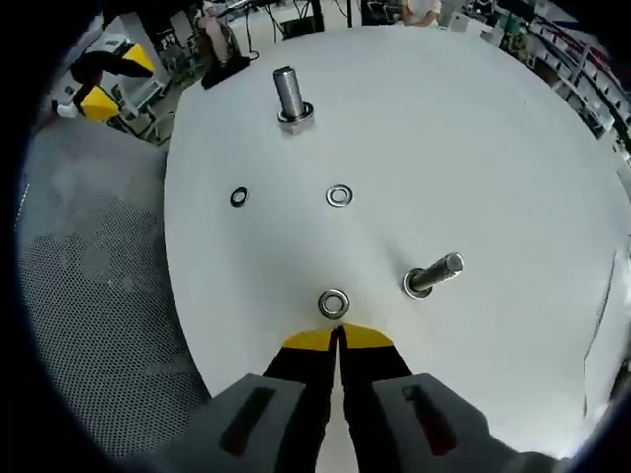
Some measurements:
### Tell which is farther away: the point at x=324, y=257 or the point at x=393, y=112.
Of the two, the point at x=324, y=257 and the point at x=393, y=112, the farther is the point at x=393, y=112.

### Could you tell me how far apart the point at x=324, y=257 and the point at x=293, y=148 really are, in cm? Round it.
The estimated distance from the point at x=293, y=148 to the point at x=324, y=257 is 11 centimetres.

### What's the z-distance of the point at x=385, y=142 from the camera, in cm? Round it.
Seen from the camera, the point at x=385, y=142 lies at a depth of 17 centimetres.

